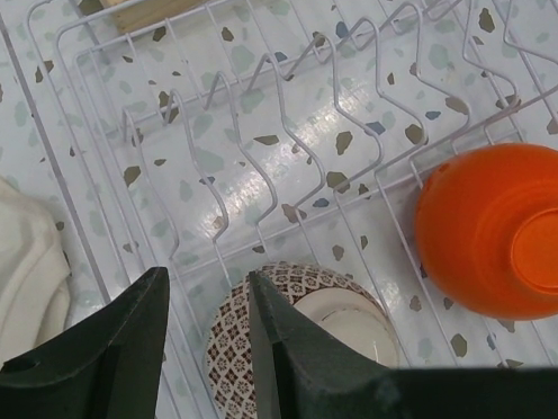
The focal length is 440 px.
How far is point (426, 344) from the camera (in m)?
0.312
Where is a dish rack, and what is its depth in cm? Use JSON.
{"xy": [273, 124], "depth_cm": 33.1}
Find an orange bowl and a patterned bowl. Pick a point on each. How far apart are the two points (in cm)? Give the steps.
Orange bowl: at (501, 210), depth ≈ 23.8 cm
Patterned bowl: at (228, 356), depth ≈ 23.6 cm
Offset in the image plane ≈ 16.9 cm
Depth offset = 23.8 - 23.6 = 0.2 cm
Total distance = sqrt(offset in the image plane^2 + depth offset^2) = sqrt(16.9^2 + 0.2^2) = 16.9 cm
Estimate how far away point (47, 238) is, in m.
0.296
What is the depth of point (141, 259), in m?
0.313
